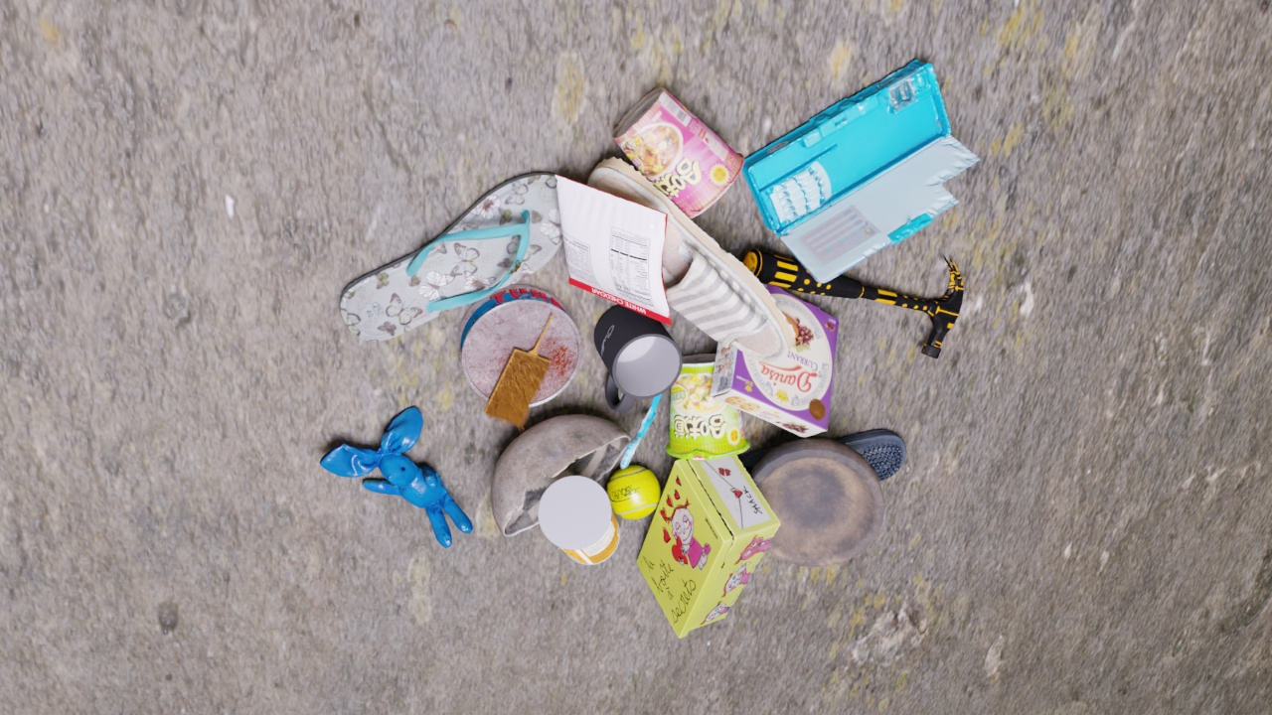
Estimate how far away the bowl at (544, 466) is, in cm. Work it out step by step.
Opposite edges: (495, 522), (625, 430)
True size ≈ 17.8 cm
Apparent size = sqrt((625 - 495)^2 + (522 - 430)^2) = 159 px
Focal length ≈ 910 px
Depth = focal length * true size / apparent size = 910 * 17.8 / 159 = 101.9 cm
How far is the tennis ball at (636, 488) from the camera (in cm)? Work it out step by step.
Opposite edges: (633, 463), (633, 520)
True size ≈ 6.9 cm
Apparent size = 520 - 463 = 57 px
Depth = focal length * true size / apparent size = 910 * 6.9 / 57 = 110.2 cm
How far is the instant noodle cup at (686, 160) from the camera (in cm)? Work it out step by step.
Opposite edges: (629, 108), (723, 195)
True size ≈ 12.8 cm
Apparent size = sqrt((723 - 629)^2 + (195 - 108)^2) = 128 px
Depth = focal length * true size / apparent size = 910 * 12.8 / 128 = 91.0 cm
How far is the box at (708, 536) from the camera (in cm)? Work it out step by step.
Opposite edges: (741, 463), (663, 612)
True size ≈ 20.1 cm
Apparent size = sqrt((741 - 663)^2 + (612 - 463)^2) = 168 px
Depth = focal length * true size / apparent size = 910 * 20.1 / 168 = 108.9 cm
